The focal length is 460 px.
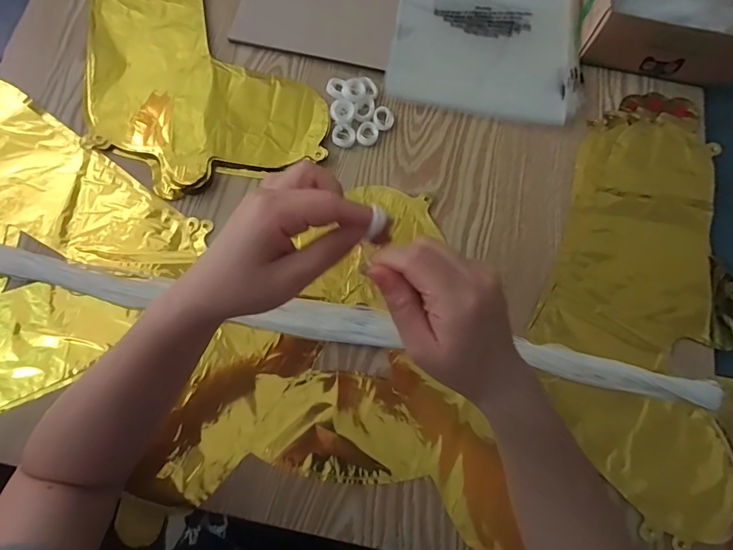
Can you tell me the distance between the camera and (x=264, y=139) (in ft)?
1.611

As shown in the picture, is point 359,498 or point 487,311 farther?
point 359,498

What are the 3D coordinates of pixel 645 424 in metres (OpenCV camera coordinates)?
(0.257, 0.139, 0.437)

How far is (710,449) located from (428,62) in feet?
1.598

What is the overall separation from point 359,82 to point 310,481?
0.413 m

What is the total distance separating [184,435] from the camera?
1.336ft

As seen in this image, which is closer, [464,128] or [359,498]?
[359,498]

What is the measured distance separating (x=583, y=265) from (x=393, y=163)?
22.2cm

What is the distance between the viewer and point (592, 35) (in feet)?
1.717

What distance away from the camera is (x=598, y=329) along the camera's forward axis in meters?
0.459

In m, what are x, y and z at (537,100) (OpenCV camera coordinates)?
(0.192, -0.198, 0.529)

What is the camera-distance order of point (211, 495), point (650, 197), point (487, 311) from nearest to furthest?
point (487, 311)
point (211, 495)
point (650, 197)

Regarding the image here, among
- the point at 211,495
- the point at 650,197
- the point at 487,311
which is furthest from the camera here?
the point at 650,197

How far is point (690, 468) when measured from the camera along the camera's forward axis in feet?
1.426

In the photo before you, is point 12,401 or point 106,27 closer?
point 12,401

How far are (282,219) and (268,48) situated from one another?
1.282 ft

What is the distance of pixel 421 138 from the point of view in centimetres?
51.2

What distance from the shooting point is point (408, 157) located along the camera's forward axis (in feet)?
1.651

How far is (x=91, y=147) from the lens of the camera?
471 mm

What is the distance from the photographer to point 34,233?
44.2cm

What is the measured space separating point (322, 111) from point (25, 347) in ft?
1.244

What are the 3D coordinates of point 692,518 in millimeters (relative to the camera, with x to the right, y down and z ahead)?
(289, 217, 422)

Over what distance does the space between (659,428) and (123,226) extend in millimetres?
552
